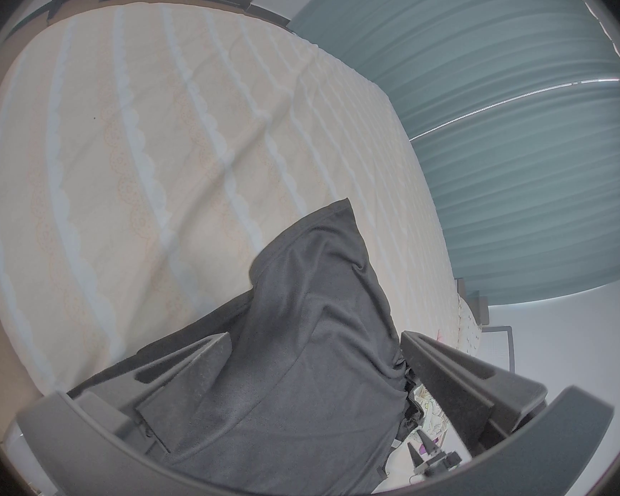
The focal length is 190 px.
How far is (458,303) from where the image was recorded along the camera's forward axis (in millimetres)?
1129

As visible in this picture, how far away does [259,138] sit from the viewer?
19.6 centimetres

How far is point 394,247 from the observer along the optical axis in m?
0.401

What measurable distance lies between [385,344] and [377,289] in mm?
112

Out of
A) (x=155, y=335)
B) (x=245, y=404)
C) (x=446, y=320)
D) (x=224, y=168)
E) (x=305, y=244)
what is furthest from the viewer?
(x=446, y=320)

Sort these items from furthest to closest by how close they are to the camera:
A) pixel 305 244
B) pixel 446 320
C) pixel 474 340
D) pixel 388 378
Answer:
pixel 474 340 > pixel 446 320 > pixel 388 378 > pixel 305 244

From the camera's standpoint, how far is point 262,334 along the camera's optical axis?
0.155 meters

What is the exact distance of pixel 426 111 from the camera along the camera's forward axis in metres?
0.991

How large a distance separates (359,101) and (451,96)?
105.4 cm

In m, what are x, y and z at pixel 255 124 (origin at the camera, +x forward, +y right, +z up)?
(0.193, -0.067, 0.148)

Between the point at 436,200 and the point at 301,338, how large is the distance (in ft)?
5.157

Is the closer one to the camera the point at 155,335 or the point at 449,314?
the point at 155,335

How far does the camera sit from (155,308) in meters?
0.109

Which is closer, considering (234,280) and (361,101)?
(234,280)

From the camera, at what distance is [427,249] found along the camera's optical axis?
2.106 feet

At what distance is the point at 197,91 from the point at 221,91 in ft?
0.100

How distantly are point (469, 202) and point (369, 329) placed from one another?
1.489m

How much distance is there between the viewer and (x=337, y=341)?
218 millimetres

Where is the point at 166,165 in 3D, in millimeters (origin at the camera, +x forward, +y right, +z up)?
(127, -123, 70)

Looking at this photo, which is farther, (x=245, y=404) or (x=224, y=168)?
(x=224, y=168)

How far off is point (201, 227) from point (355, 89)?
0.665 meters

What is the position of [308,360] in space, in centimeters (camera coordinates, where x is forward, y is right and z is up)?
(18.5, -0.2, -12.2)

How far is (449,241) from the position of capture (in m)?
1.360
